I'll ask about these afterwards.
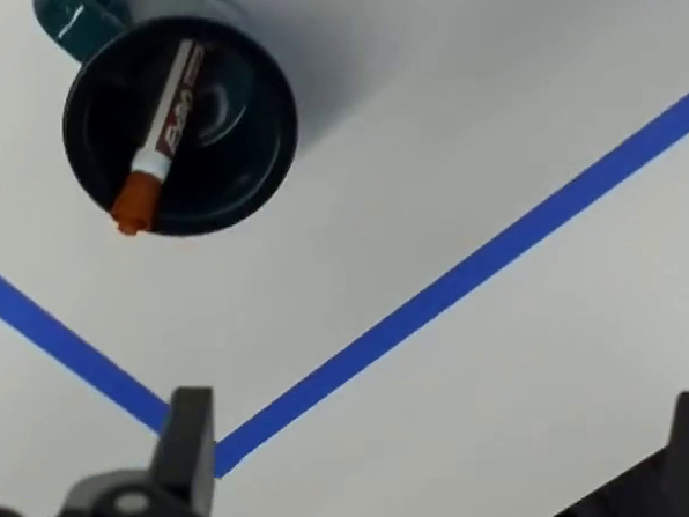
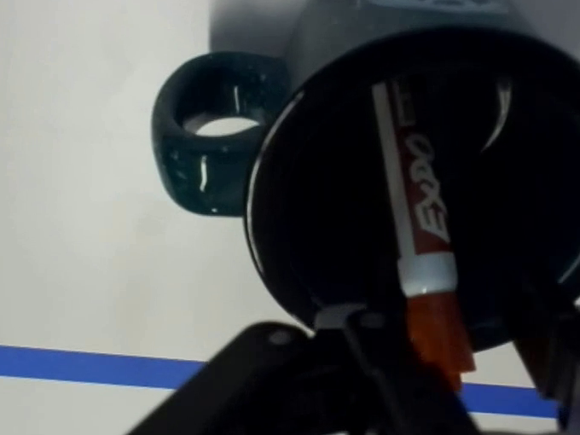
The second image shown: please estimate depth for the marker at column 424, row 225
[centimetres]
18.0cm

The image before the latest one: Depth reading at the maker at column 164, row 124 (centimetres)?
39.1cm

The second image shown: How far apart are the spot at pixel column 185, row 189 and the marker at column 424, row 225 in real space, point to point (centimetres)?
6.9cm

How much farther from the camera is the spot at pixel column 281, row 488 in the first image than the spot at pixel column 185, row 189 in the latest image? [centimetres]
45.0cm

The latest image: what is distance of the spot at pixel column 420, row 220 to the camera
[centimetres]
18.0cm

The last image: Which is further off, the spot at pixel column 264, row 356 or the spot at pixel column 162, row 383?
the spot at pixel column 162, row 383

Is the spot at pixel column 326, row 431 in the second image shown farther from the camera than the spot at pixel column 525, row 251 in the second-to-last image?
nope

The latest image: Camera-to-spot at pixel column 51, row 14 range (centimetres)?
23.1cm

